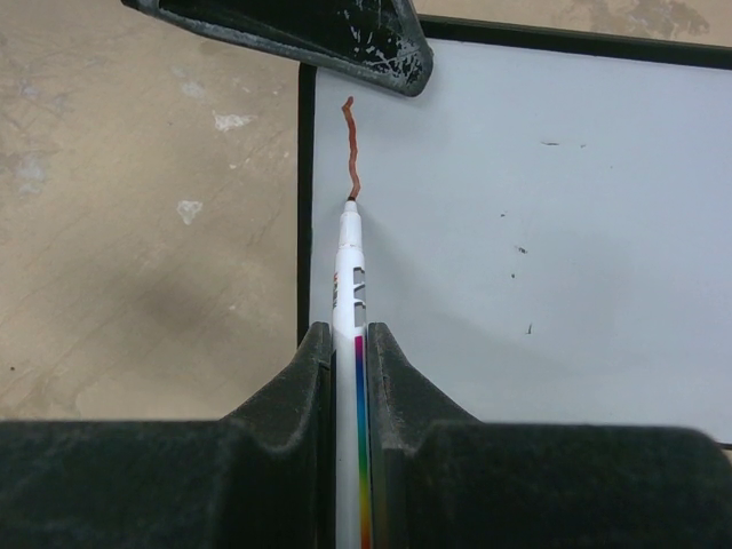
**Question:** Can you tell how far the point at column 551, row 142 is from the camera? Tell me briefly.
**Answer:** The camera sees the point at column 551, row 142 at a depth of 0.18 m.

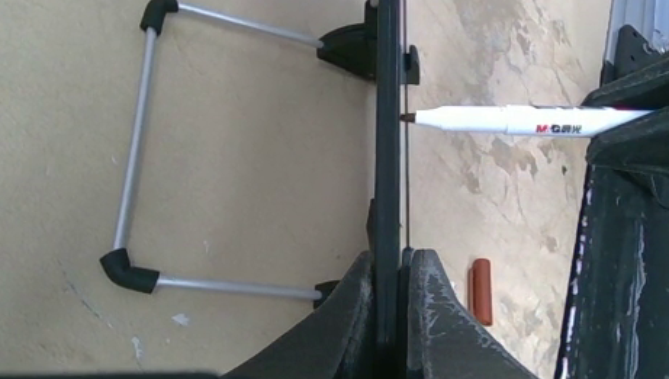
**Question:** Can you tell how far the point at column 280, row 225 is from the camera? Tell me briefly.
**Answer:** The camera sees the point at column 280, row 225 at a depth of 0.34 m.

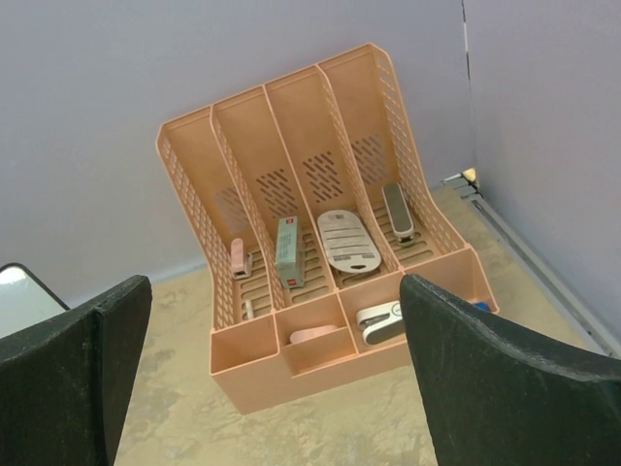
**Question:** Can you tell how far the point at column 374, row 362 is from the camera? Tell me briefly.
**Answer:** The camera sees the point at column 374, row 362 at a depth of 0.49 m.

